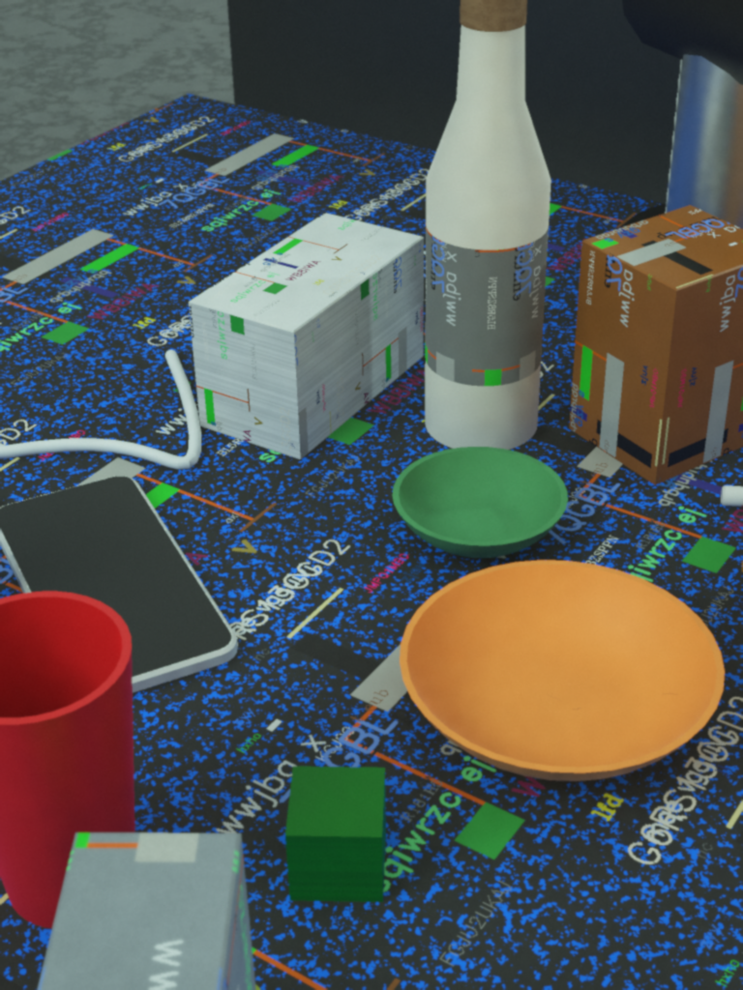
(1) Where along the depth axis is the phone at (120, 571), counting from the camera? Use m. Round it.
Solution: 0.68
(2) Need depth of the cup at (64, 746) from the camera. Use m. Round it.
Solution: 0.47
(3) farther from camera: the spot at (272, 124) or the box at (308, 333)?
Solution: spot at (272, 124)
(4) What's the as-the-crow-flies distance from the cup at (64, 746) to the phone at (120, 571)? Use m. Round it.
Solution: 0.22
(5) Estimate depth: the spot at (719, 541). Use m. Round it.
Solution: 0.71
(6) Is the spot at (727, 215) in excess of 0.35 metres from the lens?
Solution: yes
